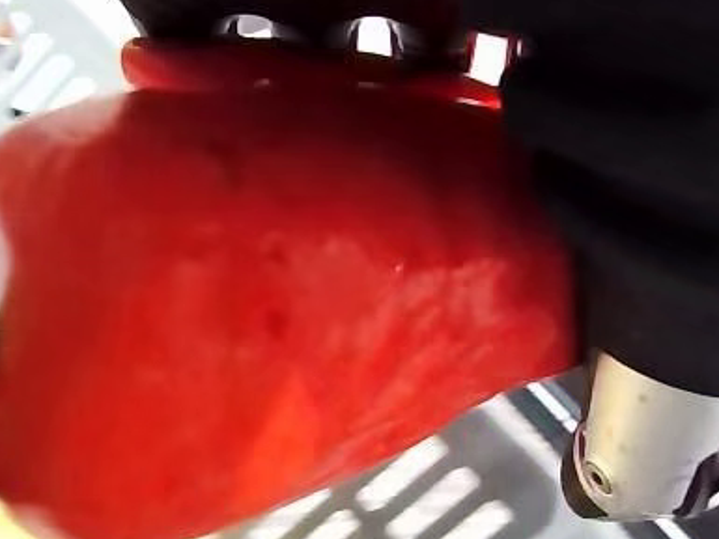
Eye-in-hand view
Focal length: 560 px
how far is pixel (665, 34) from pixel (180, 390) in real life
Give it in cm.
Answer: 5.3 centimeters
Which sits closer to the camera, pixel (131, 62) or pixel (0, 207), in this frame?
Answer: pixel (0, 207)
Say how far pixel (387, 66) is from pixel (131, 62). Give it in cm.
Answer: 3.6 centimeters
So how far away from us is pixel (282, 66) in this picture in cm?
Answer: 8.1 centimeters
